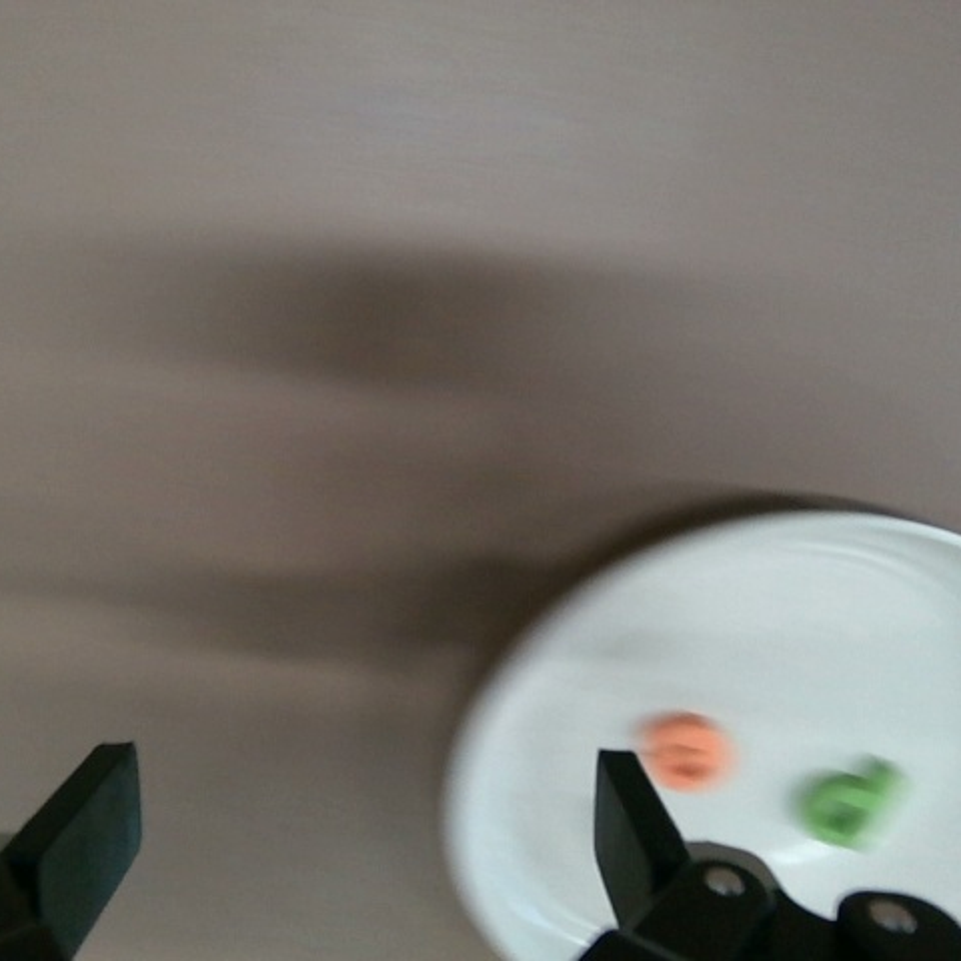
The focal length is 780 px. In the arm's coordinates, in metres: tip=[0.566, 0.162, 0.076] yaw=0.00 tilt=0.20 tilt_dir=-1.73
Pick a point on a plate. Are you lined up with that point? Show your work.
Plate: at (781, 623)
Spot straight below the gripper: (395, 597)
Gap right in the image ≈ 0.117 m
Gap up in the image ≈ -0.006 m
Image right, in the arm's axes = (cos(yaw), sin(yaw)) = (cos(0.00), sin(0.00)) = (1.000, 0.000)
Image up, in the arm's axes = (-sin(yaw), cos(yaw)) = (0.000, 1.000)
Move = gap right · image right + gap up · image up = 0.117 · (1.000, 0.000) + (-0.006) · (0.000, 1.000) = (0.117, -0.006) m
Goal = tip + move = (0.566, 0.162) + (0.117, -0.006) = (0.683, 0.156) m
Distance to move = √(0.117² + (-0.006)²) = 0.117 m
Lined up (within 0.02 m)? 0.117 ≥ 0.02, so no
